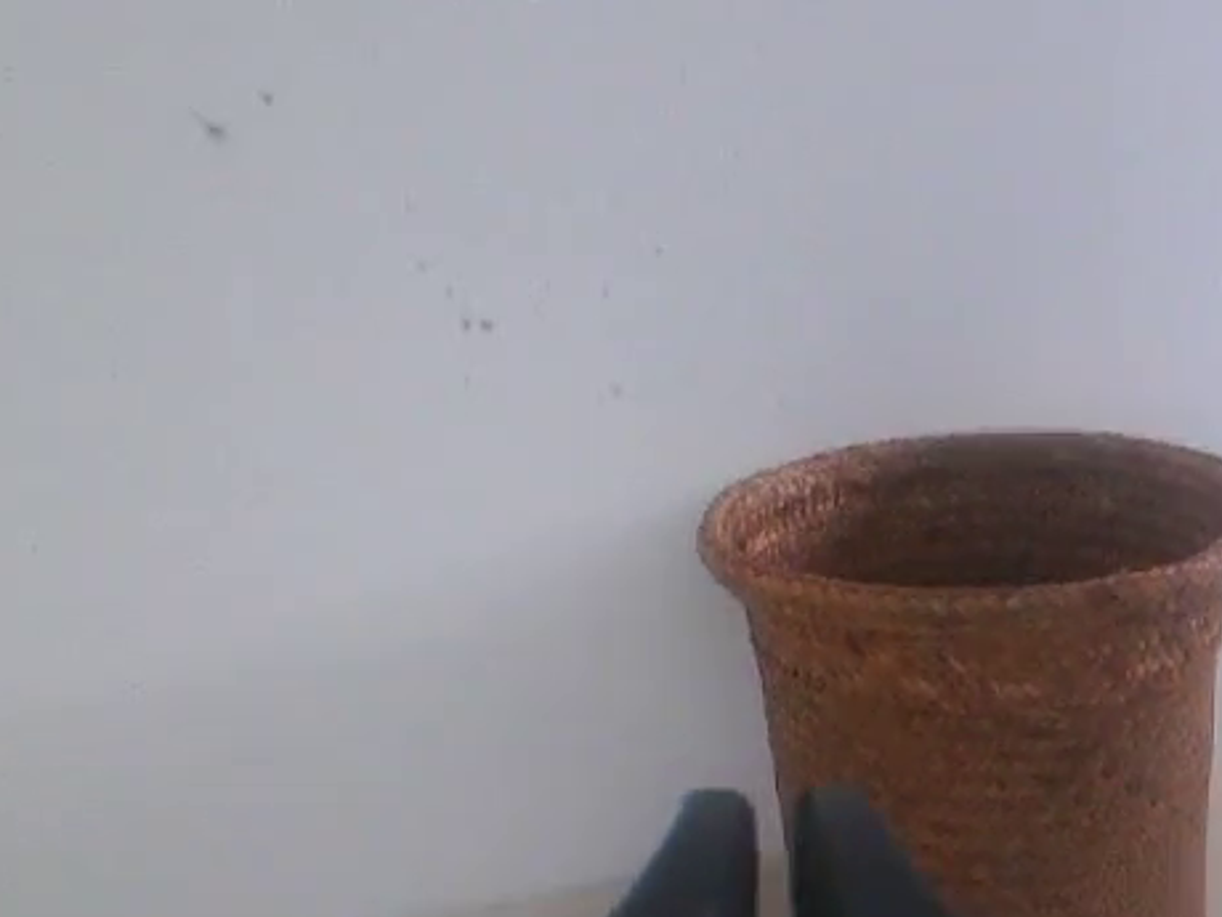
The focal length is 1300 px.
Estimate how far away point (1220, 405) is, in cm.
76.3
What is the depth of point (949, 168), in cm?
68.4
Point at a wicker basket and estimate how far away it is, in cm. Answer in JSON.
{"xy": [986, 612], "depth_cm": 49.4}
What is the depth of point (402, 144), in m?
0.622
